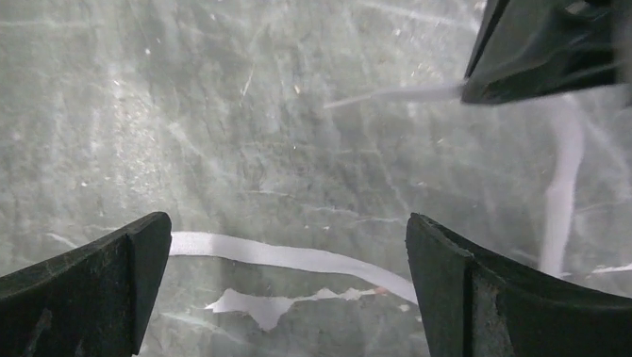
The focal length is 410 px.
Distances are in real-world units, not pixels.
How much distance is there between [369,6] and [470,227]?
0.392 feet

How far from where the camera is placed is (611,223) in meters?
0.203

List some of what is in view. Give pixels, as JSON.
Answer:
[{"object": "lace", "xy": [291, 254]}]

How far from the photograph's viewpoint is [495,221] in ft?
0.655

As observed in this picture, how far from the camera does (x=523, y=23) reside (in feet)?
0.330

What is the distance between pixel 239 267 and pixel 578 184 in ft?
0.557

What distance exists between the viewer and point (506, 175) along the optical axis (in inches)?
7.93

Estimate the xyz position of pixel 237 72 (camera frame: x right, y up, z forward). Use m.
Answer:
(-0.039, 0.052, 0.198)

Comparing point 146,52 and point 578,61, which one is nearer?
point 578,61

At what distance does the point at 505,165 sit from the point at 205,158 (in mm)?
145

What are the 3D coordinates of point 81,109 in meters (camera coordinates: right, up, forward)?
(-0.113, 0.033, 0.192)

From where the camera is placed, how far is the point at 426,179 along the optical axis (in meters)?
0.199

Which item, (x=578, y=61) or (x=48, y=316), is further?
(x=578, y=61)

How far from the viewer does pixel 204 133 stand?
0.638 feet

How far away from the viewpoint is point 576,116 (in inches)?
8.10

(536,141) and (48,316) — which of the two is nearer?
(48,316)

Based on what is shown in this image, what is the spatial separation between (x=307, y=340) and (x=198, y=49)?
0.149 metres

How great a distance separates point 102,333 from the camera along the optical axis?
0.099 meters
